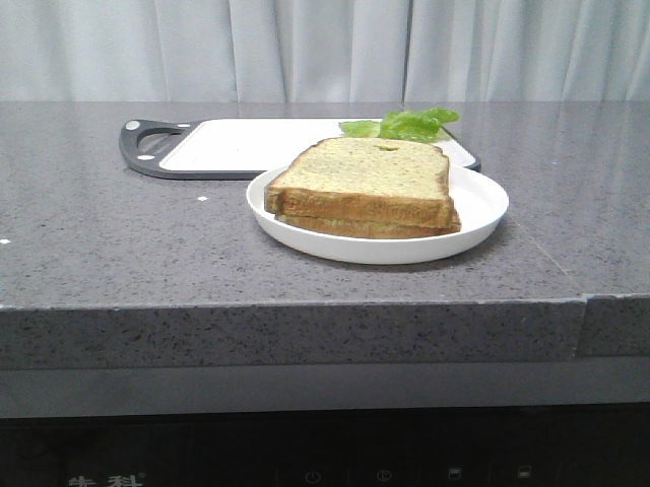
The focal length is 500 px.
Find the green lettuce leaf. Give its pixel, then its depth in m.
(420, 123), 0.542 m
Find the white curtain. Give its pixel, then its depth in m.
(52, 51), 0.816 m
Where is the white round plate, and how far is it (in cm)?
(476, 198), 38.3 cm
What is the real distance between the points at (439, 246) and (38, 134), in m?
0.825
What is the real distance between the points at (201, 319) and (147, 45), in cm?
69.3
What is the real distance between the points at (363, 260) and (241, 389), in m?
0.109
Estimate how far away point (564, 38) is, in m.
0.852
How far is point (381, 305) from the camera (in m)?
0.263
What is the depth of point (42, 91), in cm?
83.4
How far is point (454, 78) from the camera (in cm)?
84.9
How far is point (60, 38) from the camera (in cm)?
82.0
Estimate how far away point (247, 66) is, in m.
0.813
